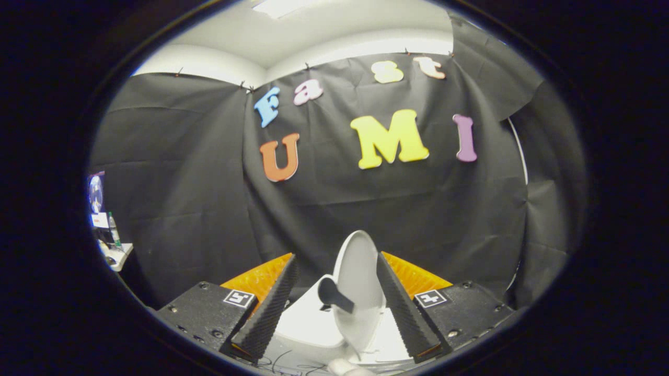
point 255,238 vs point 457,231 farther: point 255,238
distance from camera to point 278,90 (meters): 1.034
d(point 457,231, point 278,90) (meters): 1.725
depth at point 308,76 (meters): 0.972
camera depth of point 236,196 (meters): 1.028
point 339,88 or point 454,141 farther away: point 339,88
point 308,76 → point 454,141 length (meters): 1.140
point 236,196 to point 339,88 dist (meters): 1.108
